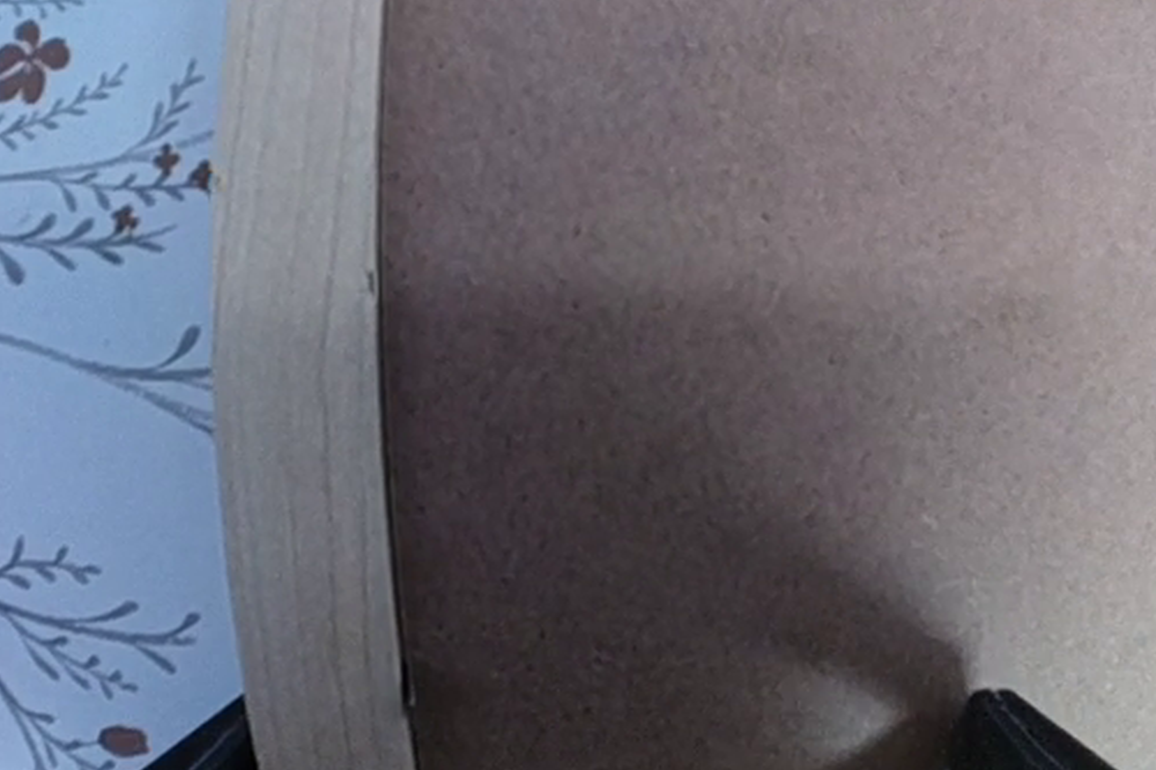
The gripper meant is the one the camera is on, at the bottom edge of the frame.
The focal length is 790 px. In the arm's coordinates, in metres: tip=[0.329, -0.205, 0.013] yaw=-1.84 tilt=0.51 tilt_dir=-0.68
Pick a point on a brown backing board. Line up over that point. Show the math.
Brown backing board: at (877, 301)
Spot straight below the gripper: (629, 746)
Gap right in the image ≈ 0.032 m
Gap up in the image ≈ 0.057 m
Image right, in the arm's axes = (cos(yaw), sin(yaw)) = (cos(-1.84), sin(-1.84)) = (-0.266, -0.964)
Image up, in the arm's axes = (-sin(yaw), cos(yaw)) = (0.964, -0.266)
Move = gap right × image right + gap up × image up = 0.032 × (-0.266, -0.964) + 0.057 × (0.964, -0.266) = (0.046, -0.046) m
Target = tip + move = (0.329, -0.205) + (0.046, -0.046) = (0.375, -0.251) m
Length of the move = √(0.046² + (-0.046)²) = 0.065 m
Lined up already (within 0.02 m)? 0.065 ≥ 0.02, so no
